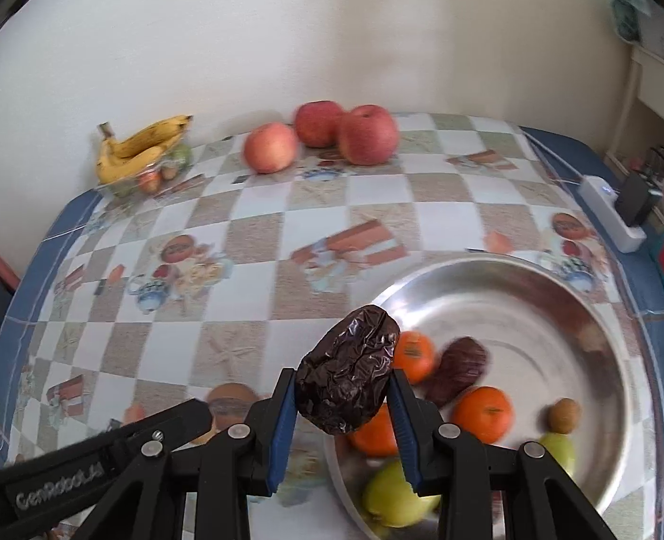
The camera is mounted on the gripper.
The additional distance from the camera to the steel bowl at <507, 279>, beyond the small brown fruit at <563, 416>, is 69 millimeters.
